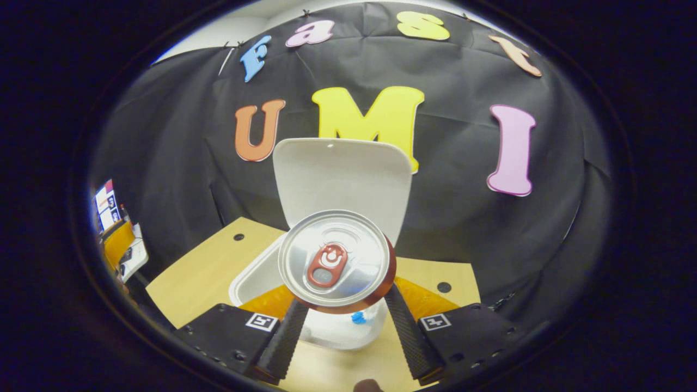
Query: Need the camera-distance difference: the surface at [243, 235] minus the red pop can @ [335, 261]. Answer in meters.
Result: 0.574 meters behind.
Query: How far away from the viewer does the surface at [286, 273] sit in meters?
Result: Roughly 0.088 meters from the viewpoint.
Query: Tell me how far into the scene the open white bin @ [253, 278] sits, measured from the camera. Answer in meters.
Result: It's about 0.199 meters away.
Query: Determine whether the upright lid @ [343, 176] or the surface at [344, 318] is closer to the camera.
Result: Pretty sure it's the upright lid @ [343, 176].
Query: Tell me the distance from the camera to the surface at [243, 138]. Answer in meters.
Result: Roughly 0.625 meters from the viewpoint.
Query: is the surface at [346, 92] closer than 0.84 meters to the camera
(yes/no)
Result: Yes
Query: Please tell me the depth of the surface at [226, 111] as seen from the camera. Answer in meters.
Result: It's roughly 0.620 meters from the lens.
